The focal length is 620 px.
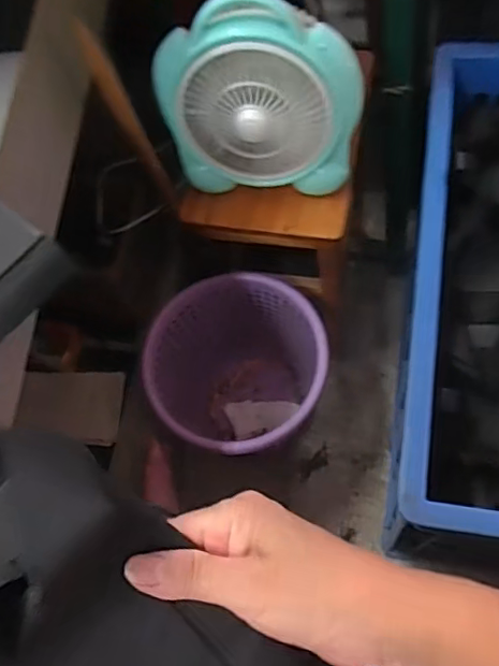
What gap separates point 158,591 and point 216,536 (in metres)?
0.04

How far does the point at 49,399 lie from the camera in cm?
101.3

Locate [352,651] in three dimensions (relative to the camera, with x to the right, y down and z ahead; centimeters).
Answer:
(4.6, 14.3, 27.1)

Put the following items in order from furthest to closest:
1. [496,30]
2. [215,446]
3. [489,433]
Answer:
[496,30]
[215,446]
[489,433]

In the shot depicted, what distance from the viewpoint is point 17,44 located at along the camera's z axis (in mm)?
574

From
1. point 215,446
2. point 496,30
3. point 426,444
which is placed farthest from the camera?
point 496,30

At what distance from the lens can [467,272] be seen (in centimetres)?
76.4

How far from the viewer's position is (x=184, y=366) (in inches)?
41.96

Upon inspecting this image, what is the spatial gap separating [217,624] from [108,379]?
2.462ft

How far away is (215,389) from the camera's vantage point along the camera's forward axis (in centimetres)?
114.6

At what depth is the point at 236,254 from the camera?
110.4 centimetres

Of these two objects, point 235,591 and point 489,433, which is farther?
point 489,433

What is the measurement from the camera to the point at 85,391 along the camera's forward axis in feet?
3.32

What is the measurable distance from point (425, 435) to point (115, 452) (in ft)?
1.67

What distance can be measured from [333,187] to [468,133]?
0.22 m

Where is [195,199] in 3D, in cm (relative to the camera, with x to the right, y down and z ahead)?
(-7.4, -18.2, 85.4)

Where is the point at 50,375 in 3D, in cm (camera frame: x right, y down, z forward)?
(-32.8, 7.0, 101.4)

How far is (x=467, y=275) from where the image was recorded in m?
0.76

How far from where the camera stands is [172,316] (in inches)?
38.30

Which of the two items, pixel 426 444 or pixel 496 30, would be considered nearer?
pixel 426 444

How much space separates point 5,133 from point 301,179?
38.4cm

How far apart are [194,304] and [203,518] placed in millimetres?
706
